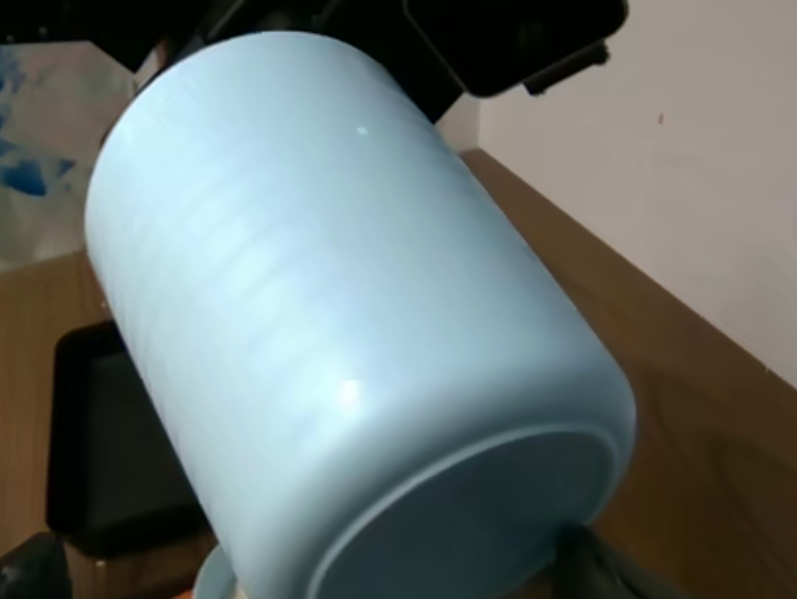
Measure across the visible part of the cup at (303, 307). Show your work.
Actual size ≈ 9.9 cm
Edge pixels: (143, 93), (513, 586)
Size in pixels = √((513 − 143)² + (586 − 93)²) = 616 px
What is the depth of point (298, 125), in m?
0.10
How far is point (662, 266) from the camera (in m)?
0.69
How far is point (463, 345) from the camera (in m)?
0.07
